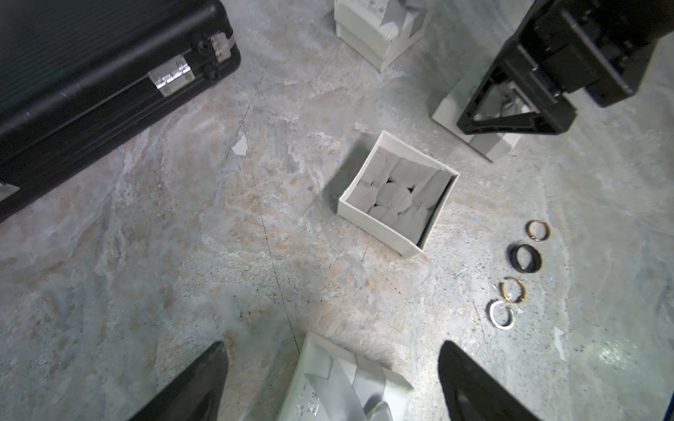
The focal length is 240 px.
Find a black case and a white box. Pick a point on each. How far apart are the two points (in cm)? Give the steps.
Black case: at (83, 51), depth ≈ 17.9 cm
White box: at (382, 231), depth ≈ 18.7 cm
Difference in the image plane ≈ 26.2 cm
Depth difference = 18.7 - 17.9 = 0.8 cm
Straight-line distance = √(difference in the image plane² + depth difference²) = √(26.2² + 0.8²) = 26.2 cm
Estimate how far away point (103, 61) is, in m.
0.177
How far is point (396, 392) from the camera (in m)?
0.144
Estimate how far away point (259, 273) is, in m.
0.198
